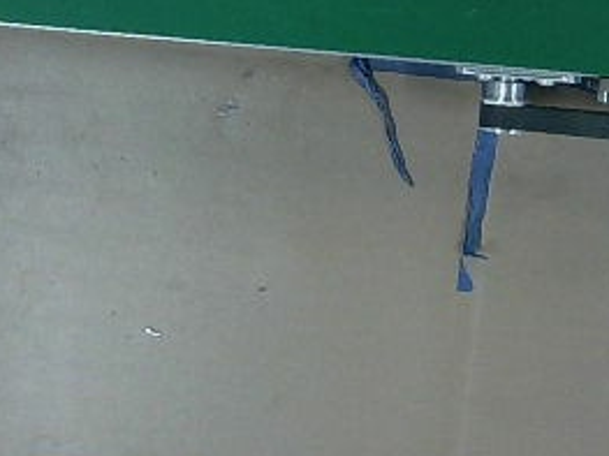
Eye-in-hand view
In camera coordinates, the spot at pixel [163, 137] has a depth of 49.4 centimetres.
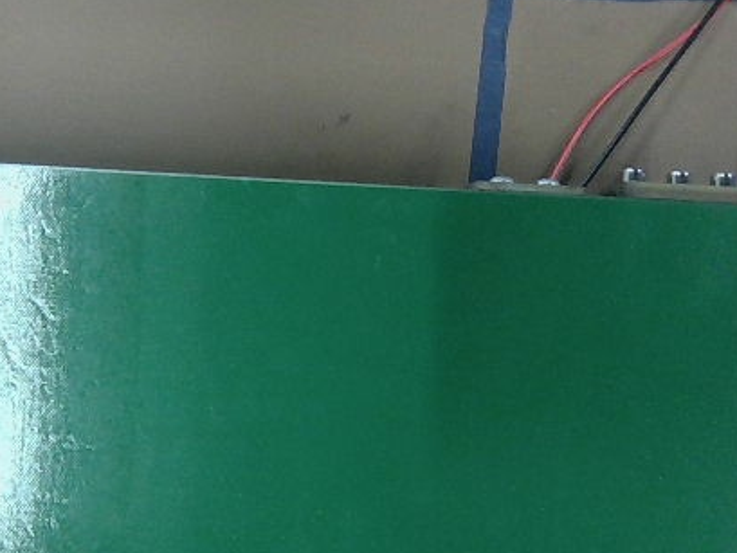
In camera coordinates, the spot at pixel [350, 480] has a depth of 26.1 centimetres.
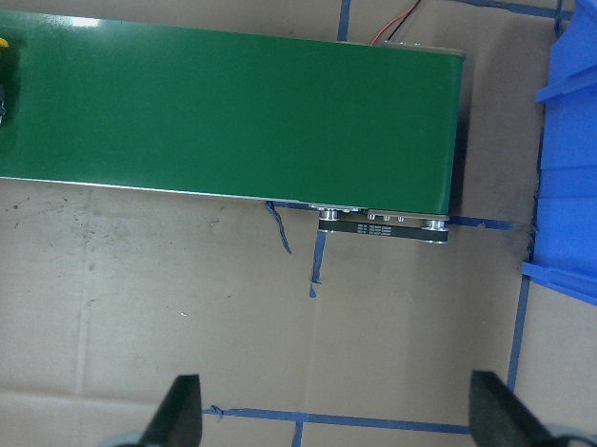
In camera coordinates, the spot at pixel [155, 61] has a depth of 40.5 centimetres.
